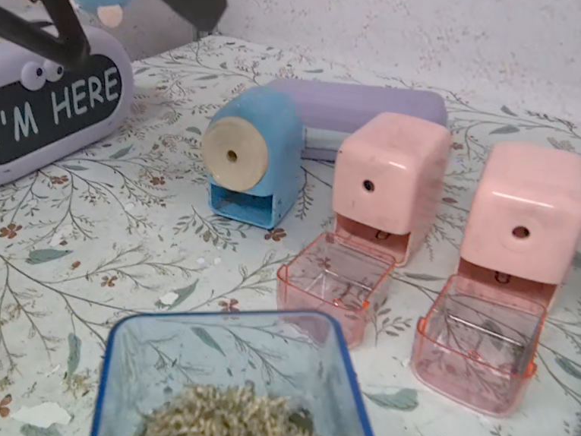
What is the true length of the pink sharpener located at (516, 241), not its size in pixels? Round it. Tell me briefly.

That's around 15 centimetres.

Find which of the pink sharpener located at (516, 241) and the purple case located at (334, 105) lies farther from the camera. Tell me briefly.

The purple case is the more distant one.

